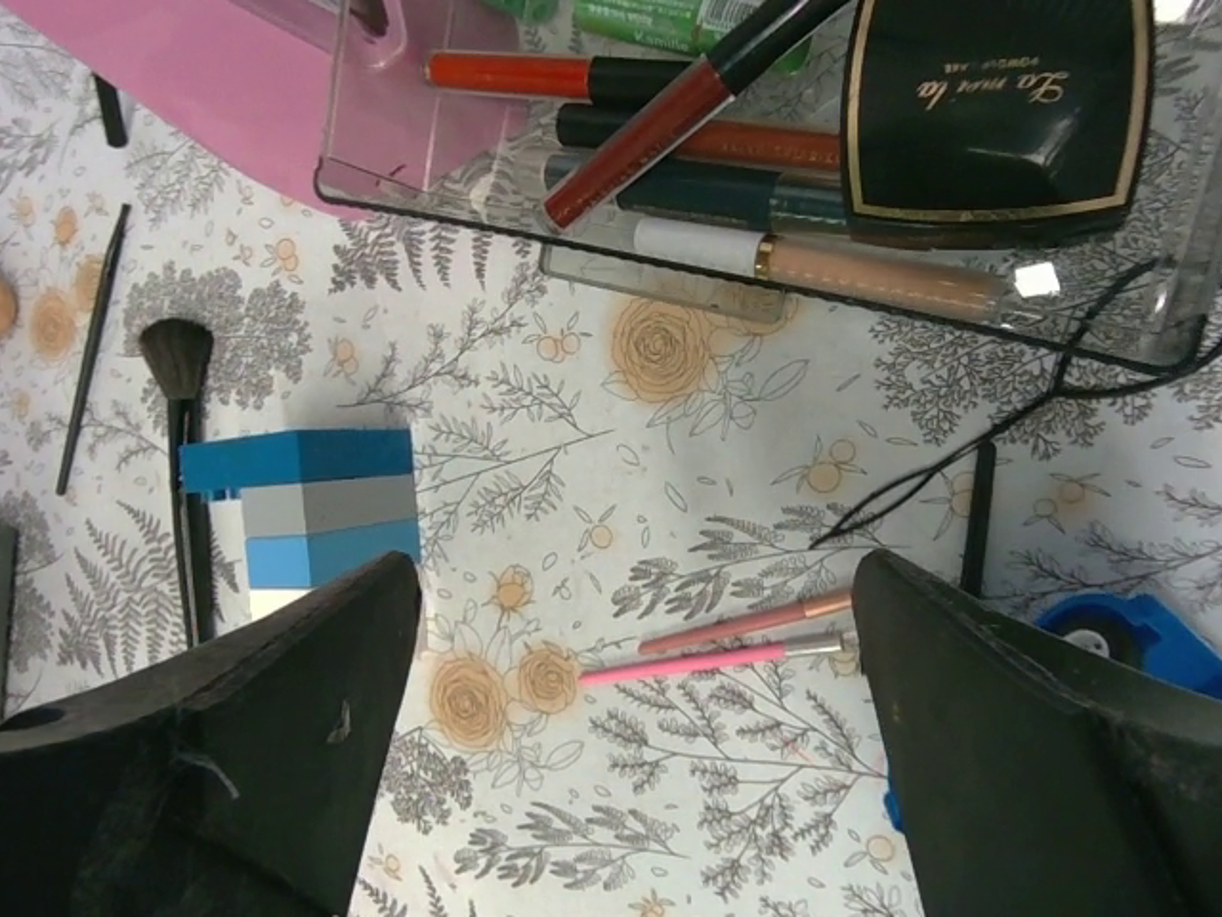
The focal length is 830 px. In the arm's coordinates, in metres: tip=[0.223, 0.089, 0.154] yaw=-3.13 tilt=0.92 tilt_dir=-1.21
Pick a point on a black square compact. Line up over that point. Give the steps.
Black square compact: at (997, 115)
Spot straight below the gripper: (819, 506)
Error right in the image ≈ 0.059 m
Error up in the image ≈ 0.096 m
Image right, in the arm's axes = (cos(yaw), sin(yaw)) = (cos(-3.13), sin(-3.13)) = (-1.000, -0.012)
Image up, in the arm's axes = (-sin(yaw), cos(yaw)) = (0.012, -1.000)
Move = error right * image right + error up * image up = 0.059 * (-1.000, -0.012) + 0.096 * (0.012, -1.000) = (-0.058, -0.097) m
New position = tip + move = (0.223, 0.089) + (-0.058, -0.097) = (0.165, -0.008) m
Length of the move = sqrt((-0.058)^2 + (-0.097)^2) = 0.113 m
Lined up before the move (within 0.02 m)? 0.113 >= 0.02, so no
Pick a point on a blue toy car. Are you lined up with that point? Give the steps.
Blue toy car: at (1140, 640)
Spot straight below the gripper: (819, 506)
Error right in the image ≈ 0.093 m
Error up in the image ≈ -0.029 m
Image right, in the arm's axes = (cos(yaw), sin(yaw)) = (cos(-3.13), sin(-3.13)) = (-1.000, -0.012)
Image up, in the arm's axes = (-sin(yaw), cos(yaw)) = (0.012, -1.000)
Move = error right * image right + error up * image up = 0.093 * (-1.000, -0.012) + (-0.029) * (0.012, -1.000) = (-0.093, 0.028) m
New position = tip + move = (0.223, 0.089) + (-0.093, 0.028) = (0.130, 0.117) m
Length of the move = sqrt((-0.093)^2 + 0.028^2) = 0.097 m
Lined up (within 0.02 m)? 0.097 >= 0.02, so no
